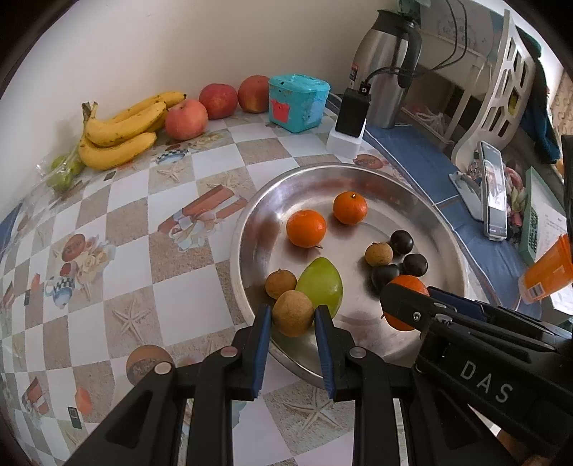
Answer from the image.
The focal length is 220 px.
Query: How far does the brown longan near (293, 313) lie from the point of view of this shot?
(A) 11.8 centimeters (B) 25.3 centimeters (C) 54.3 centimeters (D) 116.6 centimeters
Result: (A) 11.8 centimeters
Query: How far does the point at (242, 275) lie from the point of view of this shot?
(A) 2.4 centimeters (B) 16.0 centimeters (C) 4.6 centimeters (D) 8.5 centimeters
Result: (B) 16.0 centimeters
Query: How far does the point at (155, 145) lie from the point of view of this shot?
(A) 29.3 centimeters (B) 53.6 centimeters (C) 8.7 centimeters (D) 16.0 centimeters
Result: (A) 29.3 centimeters
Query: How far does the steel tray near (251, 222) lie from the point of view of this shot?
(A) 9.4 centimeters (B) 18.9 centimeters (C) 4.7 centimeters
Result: (B) 18.9 centimeters
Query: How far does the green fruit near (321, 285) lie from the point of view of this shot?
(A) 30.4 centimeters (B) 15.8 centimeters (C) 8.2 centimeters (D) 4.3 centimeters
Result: (B) 15.8 centimeters
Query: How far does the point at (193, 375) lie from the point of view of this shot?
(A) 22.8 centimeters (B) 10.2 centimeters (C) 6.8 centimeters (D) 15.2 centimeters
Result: (C) 6.8 centimeters
